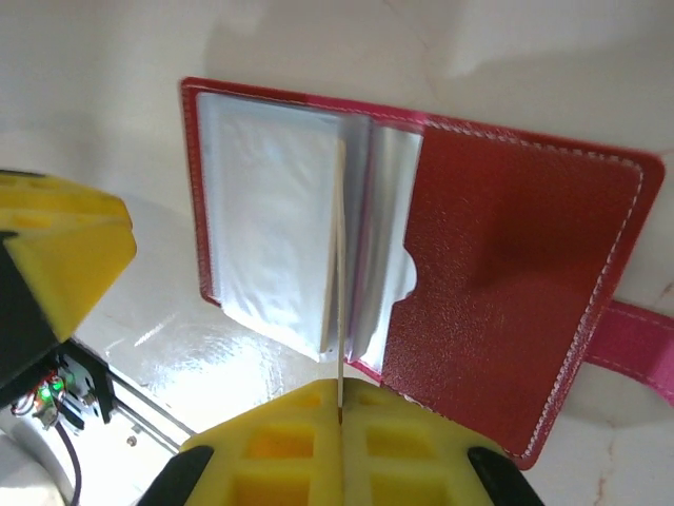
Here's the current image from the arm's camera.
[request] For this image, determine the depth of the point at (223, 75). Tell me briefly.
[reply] Maybe 154 millimetres.
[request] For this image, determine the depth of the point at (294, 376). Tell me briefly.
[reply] Maybe 201 millimetres.
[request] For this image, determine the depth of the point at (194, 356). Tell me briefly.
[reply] Maybe 246 millimetres.
